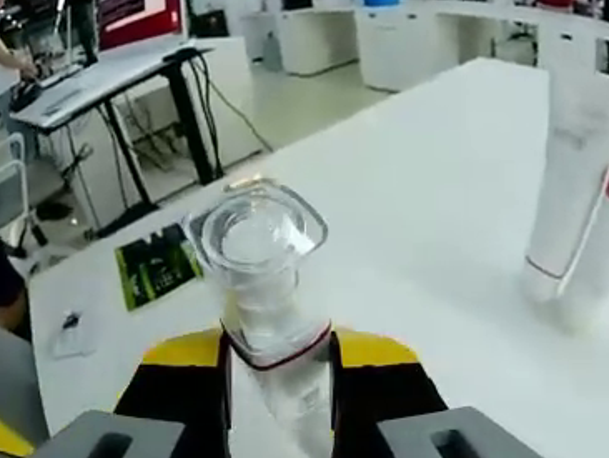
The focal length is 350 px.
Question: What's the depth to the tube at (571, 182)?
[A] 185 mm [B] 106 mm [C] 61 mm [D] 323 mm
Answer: [A] 185 mm

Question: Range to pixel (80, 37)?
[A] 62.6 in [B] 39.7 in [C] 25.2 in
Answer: [B] 39.7 in

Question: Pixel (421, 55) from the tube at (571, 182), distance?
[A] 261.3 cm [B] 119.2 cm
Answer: [A] 261.3 cm

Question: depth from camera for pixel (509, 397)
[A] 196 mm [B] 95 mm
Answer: [A] 196 mm

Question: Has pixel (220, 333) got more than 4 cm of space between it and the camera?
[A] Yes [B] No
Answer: [A] Yes

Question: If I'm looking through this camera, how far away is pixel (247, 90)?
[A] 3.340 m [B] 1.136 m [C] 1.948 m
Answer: [C] 1.948 m

